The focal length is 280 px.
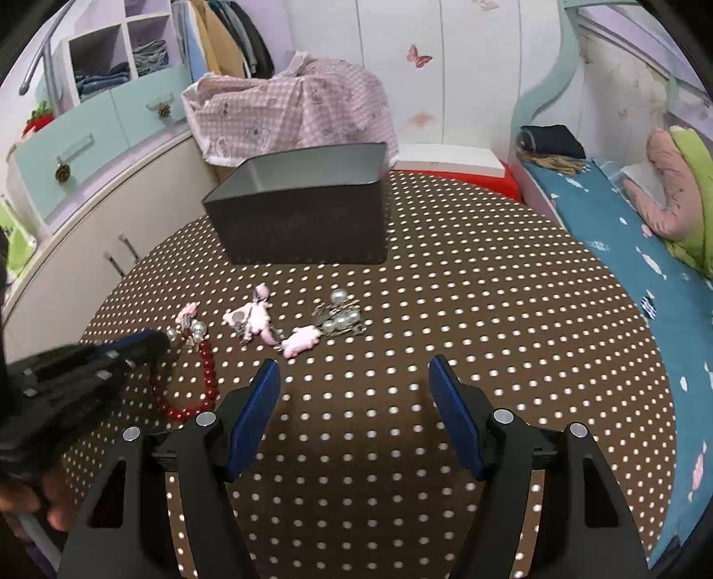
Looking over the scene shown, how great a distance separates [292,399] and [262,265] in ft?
0.42

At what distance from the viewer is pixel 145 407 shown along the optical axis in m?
0.15

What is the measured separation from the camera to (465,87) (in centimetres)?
98.8

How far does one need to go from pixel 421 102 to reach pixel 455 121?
0.664 ft

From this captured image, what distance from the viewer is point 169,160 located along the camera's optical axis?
657 millimetres

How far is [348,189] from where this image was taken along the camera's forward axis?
0.544 feet

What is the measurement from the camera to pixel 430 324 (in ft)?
0.55

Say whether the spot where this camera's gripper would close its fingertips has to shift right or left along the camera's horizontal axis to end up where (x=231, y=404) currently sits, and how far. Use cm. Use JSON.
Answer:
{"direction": "left", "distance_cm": 4.1}

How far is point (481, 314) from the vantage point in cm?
16.6

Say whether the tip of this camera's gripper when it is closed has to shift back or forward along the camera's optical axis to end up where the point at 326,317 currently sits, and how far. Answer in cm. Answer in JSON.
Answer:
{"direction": "forward", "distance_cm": 4.7}

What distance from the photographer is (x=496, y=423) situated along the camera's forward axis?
0.07m

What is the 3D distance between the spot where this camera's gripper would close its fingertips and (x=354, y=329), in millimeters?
44

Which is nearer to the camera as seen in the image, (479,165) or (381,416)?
(381,416)

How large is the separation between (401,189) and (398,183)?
1.7cm

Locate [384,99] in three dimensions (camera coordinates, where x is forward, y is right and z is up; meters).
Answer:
(1.040, 0.153, 0.921)

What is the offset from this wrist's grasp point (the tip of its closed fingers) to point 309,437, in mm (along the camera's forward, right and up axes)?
(1, -23, -37)

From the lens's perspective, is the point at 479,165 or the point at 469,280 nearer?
the point at 469,280

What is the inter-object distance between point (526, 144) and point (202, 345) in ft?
4.65

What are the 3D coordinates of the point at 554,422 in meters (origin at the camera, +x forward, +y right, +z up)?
(0.110, 0.112, -0.070)

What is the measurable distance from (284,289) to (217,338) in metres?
0.06

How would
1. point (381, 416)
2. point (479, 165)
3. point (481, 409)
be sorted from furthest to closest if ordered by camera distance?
point (479, 165), point (381, 416), point (481, 409)

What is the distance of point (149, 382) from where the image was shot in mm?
160

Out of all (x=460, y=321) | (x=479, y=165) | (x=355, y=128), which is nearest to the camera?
(x=460, y=321)

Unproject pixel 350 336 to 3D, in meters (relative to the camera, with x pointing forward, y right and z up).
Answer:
(0.170, 0.000, -0.024)

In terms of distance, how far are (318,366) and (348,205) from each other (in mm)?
104

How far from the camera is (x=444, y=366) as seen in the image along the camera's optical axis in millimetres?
104

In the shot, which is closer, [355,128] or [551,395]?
[551,395]
